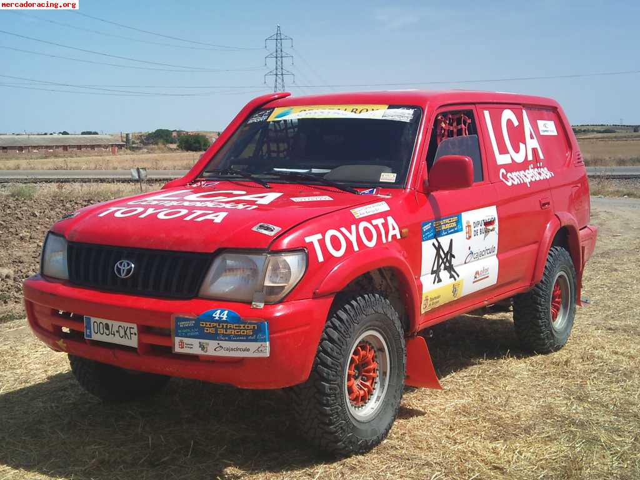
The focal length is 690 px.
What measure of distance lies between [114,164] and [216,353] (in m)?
48.2

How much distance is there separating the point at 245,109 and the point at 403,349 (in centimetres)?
240

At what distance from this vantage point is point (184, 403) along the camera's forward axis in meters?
4.63

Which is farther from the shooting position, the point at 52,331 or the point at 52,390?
the point at 52,390

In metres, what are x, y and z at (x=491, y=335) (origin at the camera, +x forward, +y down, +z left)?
(6.46, 0.89, -1.61)

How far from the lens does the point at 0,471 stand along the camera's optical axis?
3617mm

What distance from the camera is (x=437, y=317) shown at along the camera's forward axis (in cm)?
450

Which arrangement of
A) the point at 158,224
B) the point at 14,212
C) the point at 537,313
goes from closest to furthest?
the point at 158,224 → the point at 537,313 → the point at 14,212

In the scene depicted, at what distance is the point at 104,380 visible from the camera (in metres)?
4.38

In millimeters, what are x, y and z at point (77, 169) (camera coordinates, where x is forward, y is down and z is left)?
(42188, -4337, 14807)

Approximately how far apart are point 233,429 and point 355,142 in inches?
77.5

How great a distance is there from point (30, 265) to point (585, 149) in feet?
212

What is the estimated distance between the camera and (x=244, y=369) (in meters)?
3.24

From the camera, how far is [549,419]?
171 inches

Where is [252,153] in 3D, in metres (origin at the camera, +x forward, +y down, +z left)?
(4.89, -0.61, 0.48)

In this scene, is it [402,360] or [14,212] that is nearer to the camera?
[402,360]

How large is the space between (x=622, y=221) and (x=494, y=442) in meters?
12.3

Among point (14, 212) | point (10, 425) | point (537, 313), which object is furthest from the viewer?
point (14, 212)

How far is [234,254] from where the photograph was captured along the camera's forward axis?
3301 millimetres

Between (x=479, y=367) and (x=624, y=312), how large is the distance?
2532 millimetres

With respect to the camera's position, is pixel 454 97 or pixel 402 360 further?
pixel 454 97

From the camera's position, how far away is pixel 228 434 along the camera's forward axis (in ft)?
13.4

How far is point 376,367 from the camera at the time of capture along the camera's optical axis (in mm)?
3883
